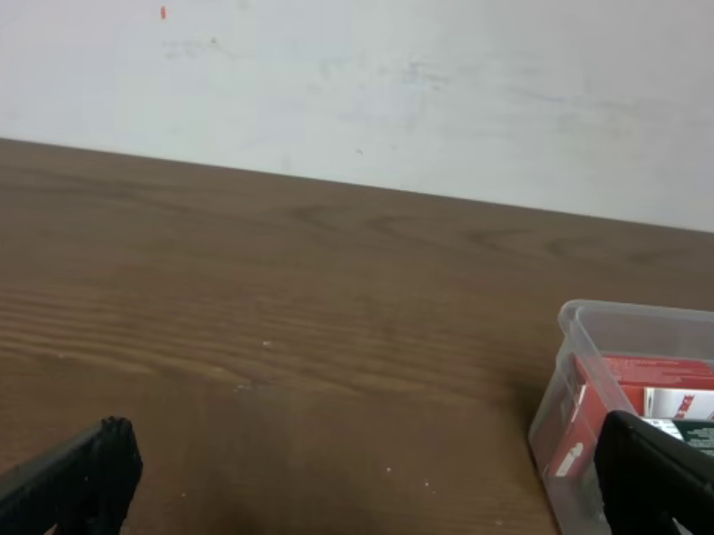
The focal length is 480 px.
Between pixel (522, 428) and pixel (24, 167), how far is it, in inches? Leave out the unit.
22.0
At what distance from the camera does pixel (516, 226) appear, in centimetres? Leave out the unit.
57.6
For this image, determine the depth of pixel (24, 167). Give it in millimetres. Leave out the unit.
523
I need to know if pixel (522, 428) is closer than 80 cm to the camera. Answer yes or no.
yes
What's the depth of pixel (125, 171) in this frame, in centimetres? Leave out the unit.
54.9
